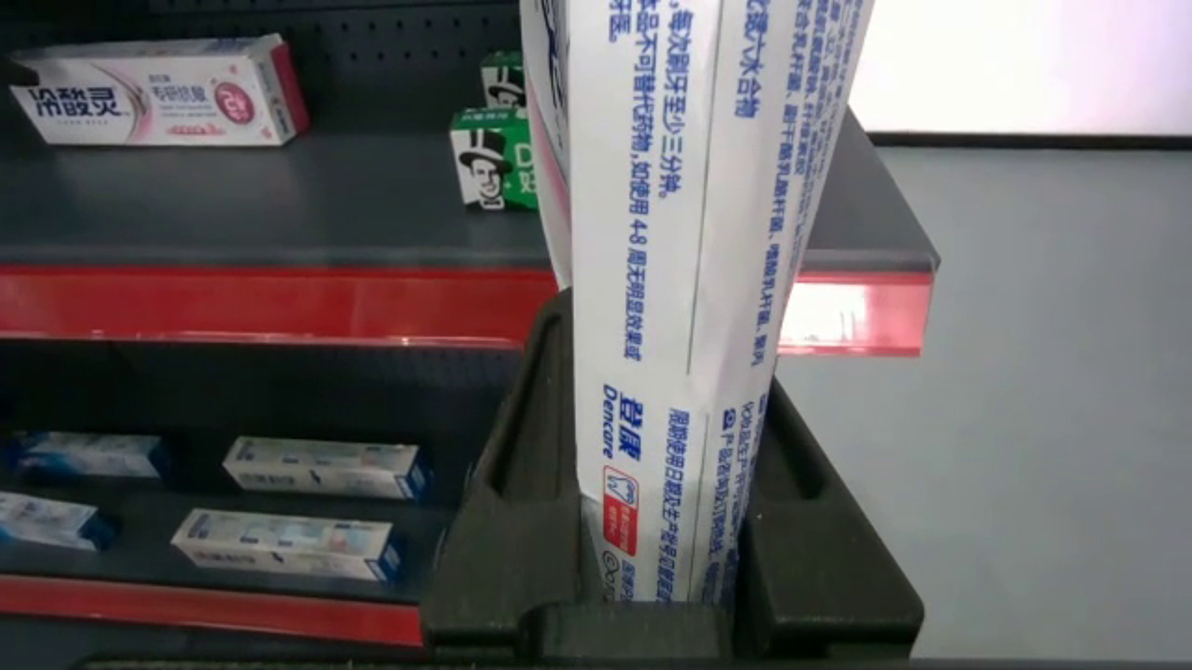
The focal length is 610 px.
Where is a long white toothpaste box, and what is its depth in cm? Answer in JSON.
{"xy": [237, 540], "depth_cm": 61.5}
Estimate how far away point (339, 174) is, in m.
0.400
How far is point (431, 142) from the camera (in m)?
0.429
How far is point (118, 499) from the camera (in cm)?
71.9
